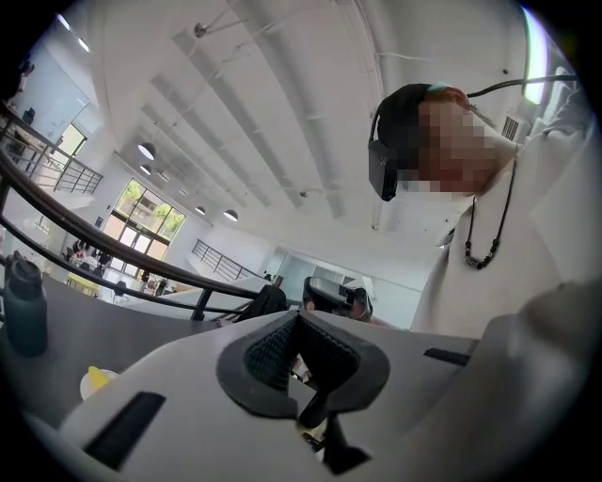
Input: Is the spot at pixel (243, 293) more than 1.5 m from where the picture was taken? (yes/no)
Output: No
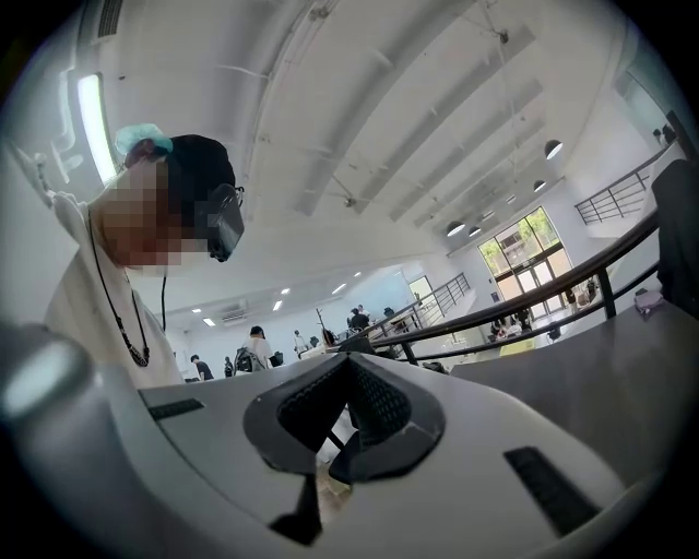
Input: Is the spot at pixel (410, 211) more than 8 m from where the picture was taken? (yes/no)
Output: No
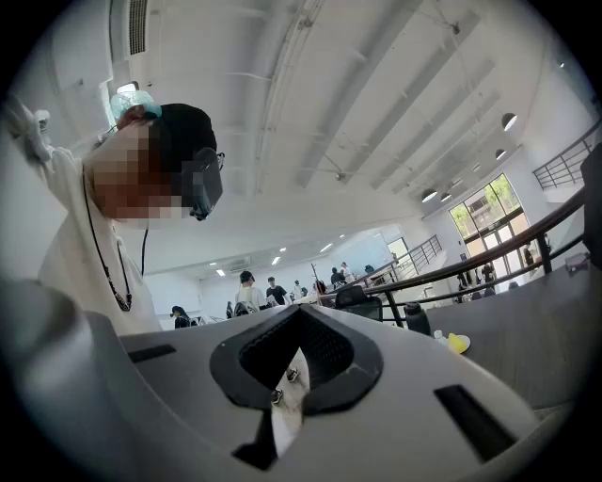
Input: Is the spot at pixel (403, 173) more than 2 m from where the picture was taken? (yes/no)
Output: Yes
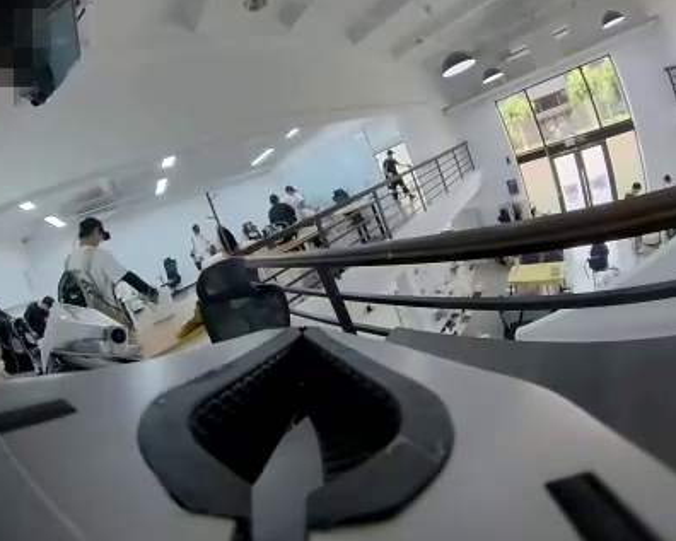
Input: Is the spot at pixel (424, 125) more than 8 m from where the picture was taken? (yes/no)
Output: No
